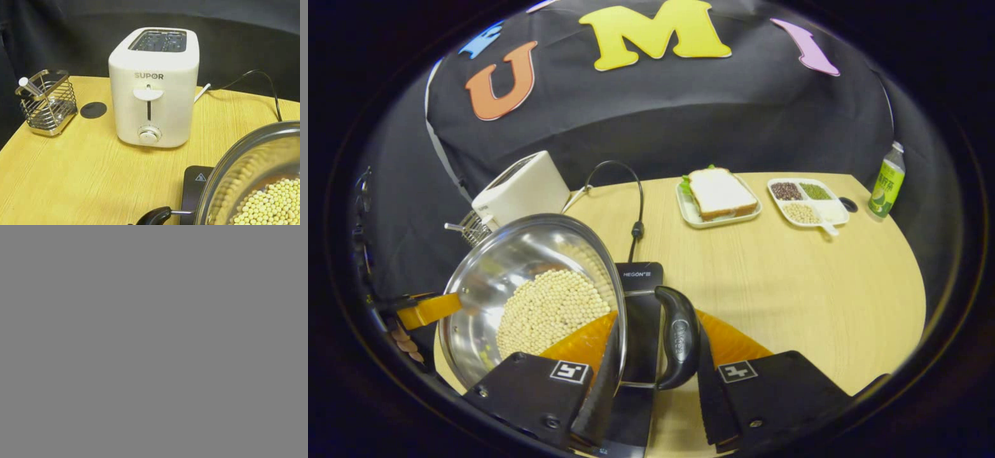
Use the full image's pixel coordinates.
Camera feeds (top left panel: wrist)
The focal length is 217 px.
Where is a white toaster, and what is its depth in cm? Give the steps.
Position in the image: (153, 86)
Edges: (110, 88), (197, 88)
Size in the image = 197 - 110 = 87 px
Real size ~ 10.9 cm
Distance = focal length * real size / size in the image = 217 * 10.9 / 87 = 27.2 cm
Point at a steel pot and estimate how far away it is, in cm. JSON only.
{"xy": [285, 151], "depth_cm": 21.4}
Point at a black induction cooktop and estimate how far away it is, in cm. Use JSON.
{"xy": [187, 202], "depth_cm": 22.5}
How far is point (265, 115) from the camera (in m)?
0.44
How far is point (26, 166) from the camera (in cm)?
27.9
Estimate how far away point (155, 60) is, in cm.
24.0
